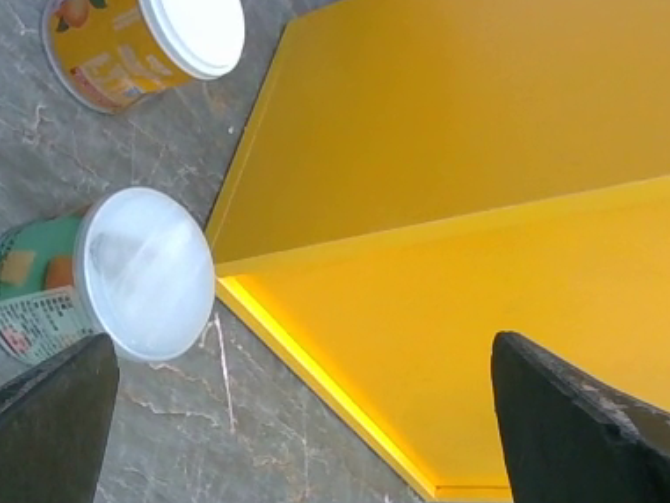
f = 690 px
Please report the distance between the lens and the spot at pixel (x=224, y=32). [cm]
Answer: 32.2 cm
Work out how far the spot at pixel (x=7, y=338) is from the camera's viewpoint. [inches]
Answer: 10.6 in
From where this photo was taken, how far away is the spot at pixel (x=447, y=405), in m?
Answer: 0.469 m
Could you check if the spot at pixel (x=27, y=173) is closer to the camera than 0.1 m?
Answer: no
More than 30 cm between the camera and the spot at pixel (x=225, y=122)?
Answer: yes
